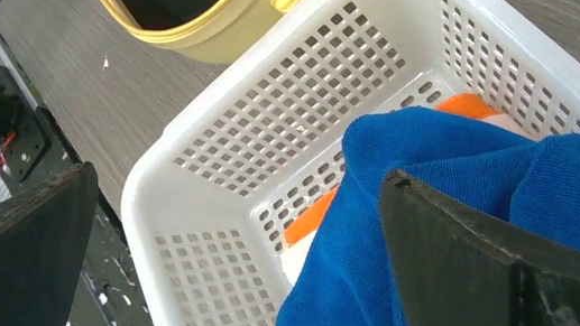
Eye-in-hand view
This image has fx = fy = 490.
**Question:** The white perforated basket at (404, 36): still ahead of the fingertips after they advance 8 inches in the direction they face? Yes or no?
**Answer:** no

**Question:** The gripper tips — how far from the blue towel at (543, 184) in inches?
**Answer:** 4.8

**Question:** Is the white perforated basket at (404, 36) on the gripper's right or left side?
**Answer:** right

